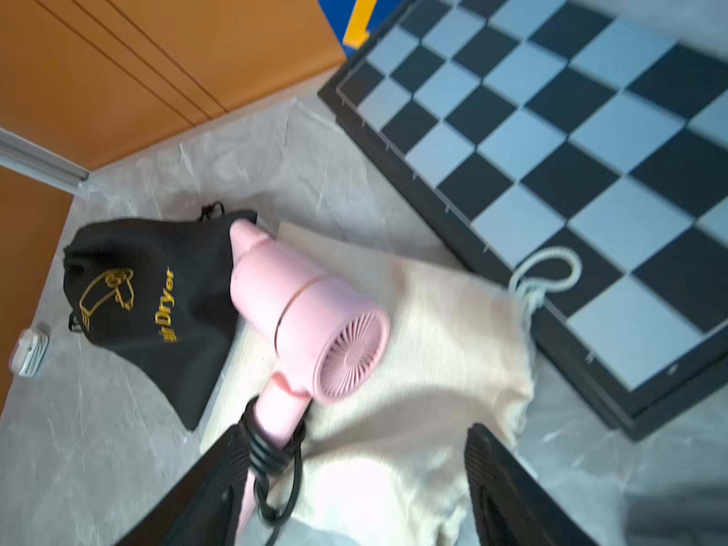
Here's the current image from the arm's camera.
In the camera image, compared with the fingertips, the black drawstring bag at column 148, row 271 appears higher.
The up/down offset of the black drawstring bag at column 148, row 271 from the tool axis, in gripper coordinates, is 38 millimeters down.
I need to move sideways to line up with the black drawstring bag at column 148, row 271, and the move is 187 millimeters left.
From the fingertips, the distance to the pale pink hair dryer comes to 83 millimeters.
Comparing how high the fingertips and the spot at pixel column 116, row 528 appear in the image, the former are higher.
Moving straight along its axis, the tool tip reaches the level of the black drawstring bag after 178 millimeters.
